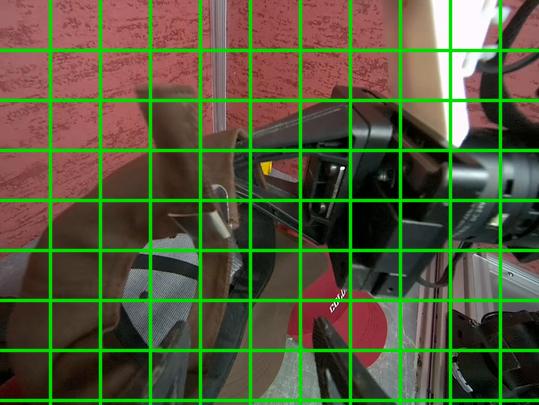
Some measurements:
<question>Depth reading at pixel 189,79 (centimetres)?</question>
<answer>62.0</answer>
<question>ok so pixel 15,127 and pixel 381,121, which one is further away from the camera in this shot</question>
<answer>pixel 15,127</answer>
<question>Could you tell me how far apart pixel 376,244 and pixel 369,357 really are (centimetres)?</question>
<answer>36.3</answer>
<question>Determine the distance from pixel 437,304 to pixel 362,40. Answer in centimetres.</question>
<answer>52.7</answer>
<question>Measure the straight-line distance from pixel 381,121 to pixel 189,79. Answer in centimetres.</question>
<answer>64.8</answer>
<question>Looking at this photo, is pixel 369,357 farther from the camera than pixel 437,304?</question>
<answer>Nope.</answer>
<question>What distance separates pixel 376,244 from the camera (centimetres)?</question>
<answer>10.9</answer>
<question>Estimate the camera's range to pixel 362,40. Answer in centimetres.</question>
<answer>49.6</answer>
